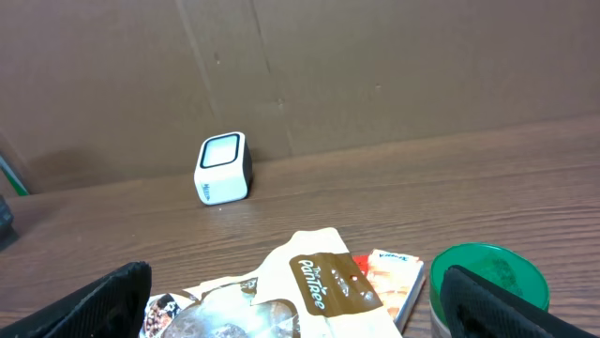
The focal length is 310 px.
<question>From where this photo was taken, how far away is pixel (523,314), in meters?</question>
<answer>0.063 m</answer>
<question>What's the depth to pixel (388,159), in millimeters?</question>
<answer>532 mm</answer>
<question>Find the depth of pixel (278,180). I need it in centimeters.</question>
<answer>55.8 cm</answer>
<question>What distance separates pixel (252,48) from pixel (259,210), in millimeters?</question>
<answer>300 mm</answer>
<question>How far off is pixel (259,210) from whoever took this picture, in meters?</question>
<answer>0.483 m</answer>
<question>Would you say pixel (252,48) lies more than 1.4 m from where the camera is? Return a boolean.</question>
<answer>false</answer>
